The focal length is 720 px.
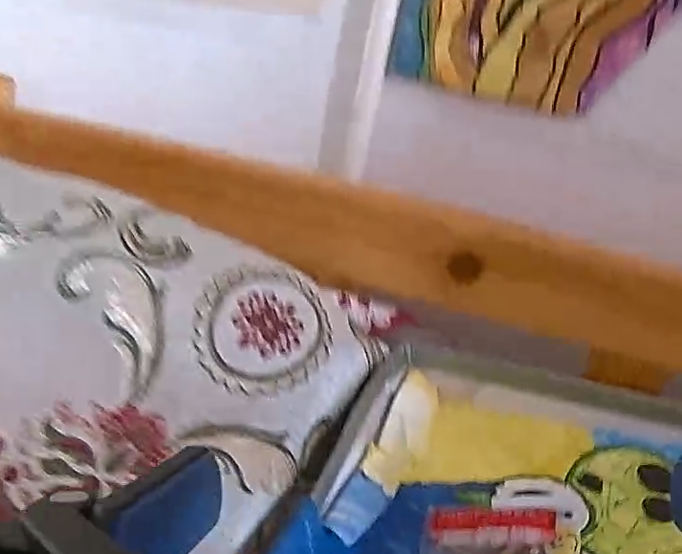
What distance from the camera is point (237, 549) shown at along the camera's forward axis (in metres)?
0.276

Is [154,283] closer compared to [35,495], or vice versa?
[35,495]

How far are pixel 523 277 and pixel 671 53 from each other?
17.1cm

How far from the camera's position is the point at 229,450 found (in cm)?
30.0

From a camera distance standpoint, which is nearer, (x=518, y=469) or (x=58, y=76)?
(x=518, y=469)

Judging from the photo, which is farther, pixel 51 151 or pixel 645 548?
pixel 51 151

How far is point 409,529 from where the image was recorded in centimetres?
32.6

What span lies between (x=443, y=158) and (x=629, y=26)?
14.8 centimetres

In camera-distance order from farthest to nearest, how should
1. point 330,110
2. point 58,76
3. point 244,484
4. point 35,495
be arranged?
point 58,76
point 330,110
point 244,484
point 35,495

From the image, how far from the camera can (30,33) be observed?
1.761 ft

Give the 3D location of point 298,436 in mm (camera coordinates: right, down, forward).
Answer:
(-20, 73, 320)

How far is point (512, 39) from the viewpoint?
1.370ft

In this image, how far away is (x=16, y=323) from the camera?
0.968 ft

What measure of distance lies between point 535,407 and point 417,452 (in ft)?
0.254

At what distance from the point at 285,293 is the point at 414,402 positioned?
0.319 feet

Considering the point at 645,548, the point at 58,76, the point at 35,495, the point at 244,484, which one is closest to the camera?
the point at 35,495

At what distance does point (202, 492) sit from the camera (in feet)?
0.421

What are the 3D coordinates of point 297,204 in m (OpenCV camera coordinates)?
(-0.026, -0.043, 0.421)

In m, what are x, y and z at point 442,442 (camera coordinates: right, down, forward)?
(0.055, 0.091, 0.380)

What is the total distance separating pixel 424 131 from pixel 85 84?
0.279 m

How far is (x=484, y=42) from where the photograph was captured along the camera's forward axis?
42.3cm

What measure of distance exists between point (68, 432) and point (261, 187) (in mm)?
200

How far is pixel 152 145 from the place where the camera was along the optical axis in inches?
17.64
